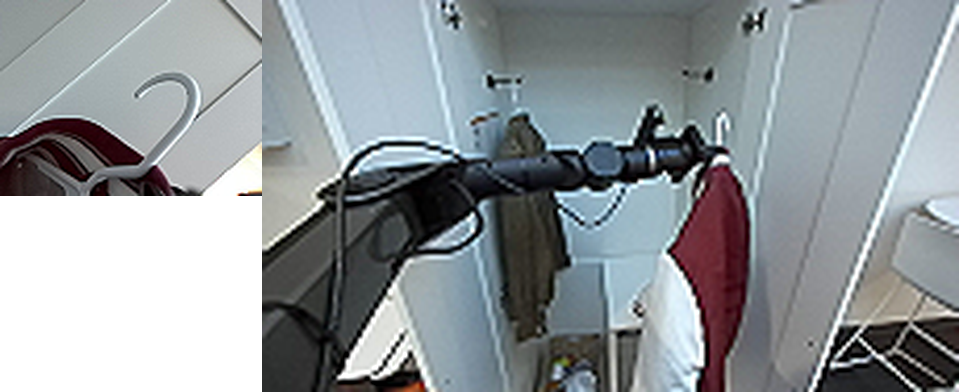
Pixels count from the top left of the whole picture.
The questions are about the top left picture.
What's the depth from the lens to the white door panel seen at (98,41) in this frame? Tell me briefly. Around 386 mm.
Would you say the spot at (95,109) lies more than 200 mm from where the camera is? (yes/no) Yes.
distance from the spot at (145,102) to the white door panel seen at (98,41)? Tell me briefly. Roughly 149 mm.
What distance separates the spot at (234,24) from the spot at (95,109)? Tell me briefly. 300 mm
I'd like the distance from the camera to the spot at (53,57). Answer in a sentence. The camera is 386 mm from the spot at (53,57).
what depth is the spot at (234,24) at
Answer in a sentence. It's roughly 399 mm from the lens.
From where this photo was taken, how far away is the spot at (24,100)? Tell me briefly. Maybe 390 mm.
